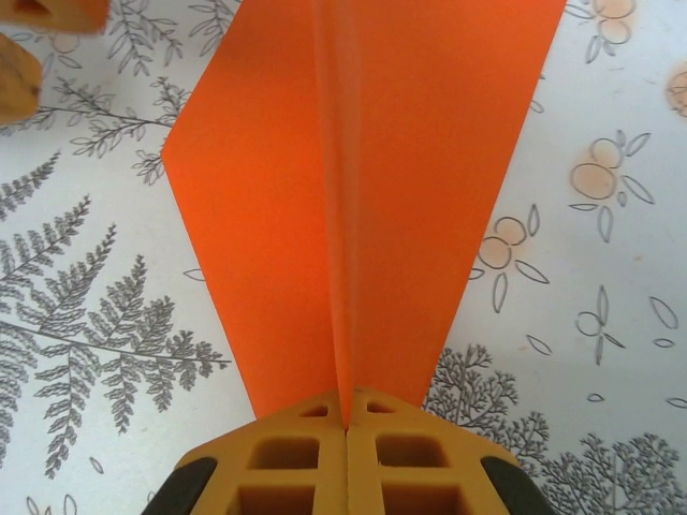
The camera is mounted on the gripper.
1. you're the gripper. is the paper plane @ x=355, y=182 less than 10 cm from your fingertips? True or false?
True
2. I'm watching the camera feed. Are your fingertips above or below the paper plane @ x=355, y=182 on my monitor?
Below
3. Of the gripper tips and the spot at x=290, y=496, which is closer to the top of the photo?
The gripper tips
